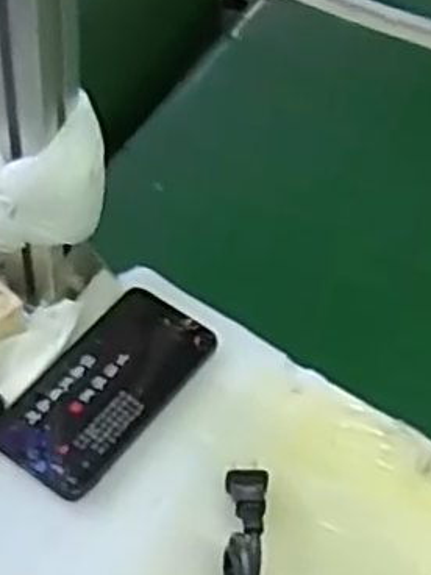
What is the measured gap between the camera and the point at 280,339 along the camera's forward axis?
85.6 cm

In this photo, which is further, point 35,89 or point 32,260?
point 32,260

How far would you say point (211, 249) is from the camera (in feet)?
2.730

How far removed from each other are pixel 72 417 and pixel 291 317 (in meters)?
0.336

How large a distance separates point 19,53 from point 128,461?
9.64 inches

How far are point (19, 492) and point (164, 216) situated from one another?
0.345 meters

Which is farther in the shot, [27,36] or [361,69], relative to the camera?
[361,69]

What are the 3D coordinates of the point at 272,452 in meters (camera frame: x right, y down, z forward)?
(0.035, 0.103, 0.567)

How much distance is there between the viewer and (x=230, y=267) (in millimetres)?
839

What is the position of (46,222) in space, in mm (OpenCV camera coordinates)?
(-104, -39, 557)

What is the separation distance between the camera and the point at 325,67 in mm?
905

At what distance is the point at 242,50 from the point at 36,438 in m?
0.482

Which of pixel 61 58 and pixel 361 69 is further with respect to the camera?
pixel 361 69

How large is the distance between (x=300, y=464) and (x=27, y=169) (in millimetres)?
243

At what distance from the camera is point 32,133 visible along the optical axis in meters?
0.521

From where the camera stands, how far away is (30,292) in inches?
25.21

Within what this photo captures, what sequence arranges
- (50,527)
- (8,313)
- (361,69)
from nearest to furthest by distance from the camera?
(50,527) < (8,313) < (361,69)

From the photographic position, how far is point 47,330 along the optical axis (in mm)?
617

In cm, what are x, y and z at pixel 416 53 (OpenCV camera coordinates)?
(18.2, -21.3, 90.5)

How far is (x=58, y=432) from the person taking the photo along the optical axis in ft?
1.825

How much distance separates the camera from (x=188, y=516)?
53.7cm

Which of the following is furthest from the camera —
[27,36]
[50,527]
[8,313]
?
[8,313]

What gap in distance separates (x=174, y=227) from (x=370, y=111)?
0.761 feet
